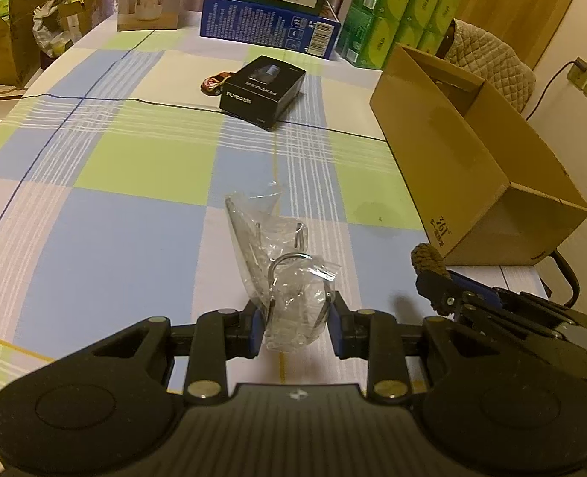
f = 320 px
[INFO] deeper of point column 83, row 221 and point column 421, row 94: Point column 421, row 94.
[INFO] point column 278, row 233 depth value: 5.9 inches.
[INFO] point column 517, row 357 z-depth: 2.5 inches.
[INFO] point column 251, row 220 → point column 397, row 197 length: 11.2 inches.
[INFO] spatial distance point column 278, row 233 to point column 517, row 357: 4.5 inches.
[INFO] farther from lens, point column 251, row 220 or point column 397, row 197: Point column 397, row 197.
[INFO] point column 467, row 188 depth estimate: 11.3 inches.
